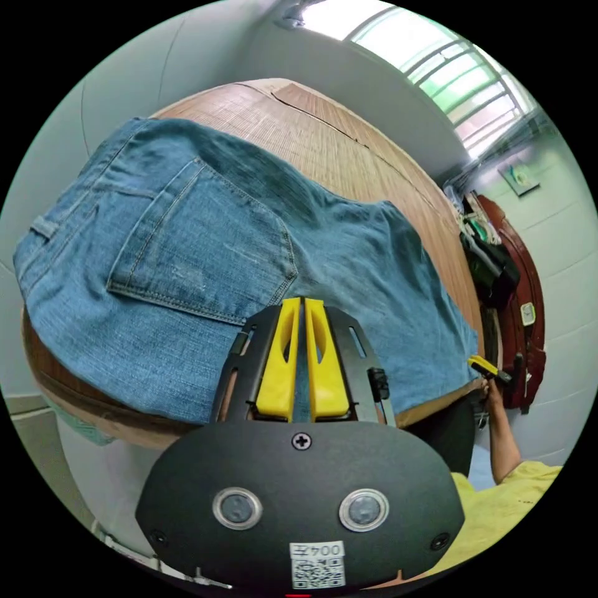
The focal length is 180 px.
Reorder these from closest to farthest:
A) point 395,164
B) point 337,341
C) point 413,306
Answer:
point 337,341
point 413,306
point 395,164

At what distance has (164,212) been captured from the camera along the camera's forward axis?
10.9 cm

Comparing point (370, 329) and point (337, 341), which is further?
point (370, 329)

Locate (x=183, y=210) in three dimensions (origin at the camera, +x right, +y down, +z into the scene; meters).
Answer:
(-0.105, -0.084, 0.122)

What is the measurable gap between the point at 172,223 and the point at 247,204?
85 mm

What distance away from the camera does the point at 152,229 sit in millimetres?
102

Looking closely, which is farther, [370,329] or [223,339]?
[370,329]

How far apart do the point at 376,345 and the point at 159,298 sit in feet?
0.782

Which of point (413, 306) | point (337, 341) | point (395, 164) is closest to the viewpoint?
point (337, 341)

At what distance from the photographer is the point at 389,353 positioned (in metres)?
0.224

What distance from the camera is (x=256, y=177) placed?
171mm

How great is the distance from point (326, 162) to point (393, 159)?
2.044 feet

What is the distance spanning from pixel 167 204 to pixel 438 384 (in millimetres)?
500

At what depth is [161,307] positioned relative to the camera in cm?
10.6

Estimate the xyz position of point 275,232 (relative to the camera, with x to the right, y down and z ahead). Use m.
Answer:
(-0.028, -0.081, 0.183)

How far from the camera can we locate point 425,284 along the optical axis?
330 mm

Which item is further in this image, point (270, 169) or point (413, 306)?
point (413, 306)

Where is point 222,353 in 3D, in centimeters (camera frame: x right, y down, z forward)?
(-6.2, 3.8, 12.7)

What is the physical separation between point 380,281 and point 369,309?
0.191 ft

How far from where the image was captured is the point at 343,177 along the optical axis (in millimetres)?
303

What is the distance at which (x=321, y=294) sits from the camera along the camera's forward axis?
19.0 cm

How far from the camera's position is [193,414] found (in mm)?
97

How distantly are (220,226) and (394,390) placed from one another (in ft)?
0.975
